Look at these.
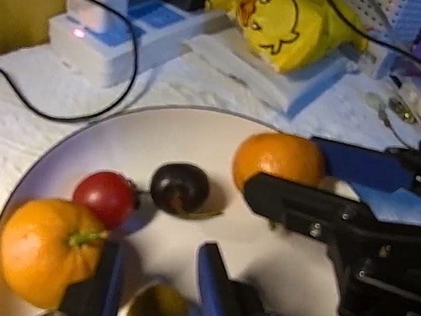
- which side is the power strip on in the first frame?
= left
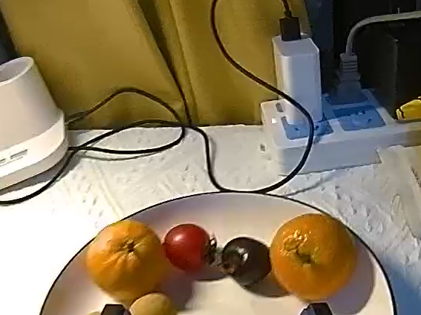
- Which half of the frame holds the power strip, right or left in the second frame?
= right
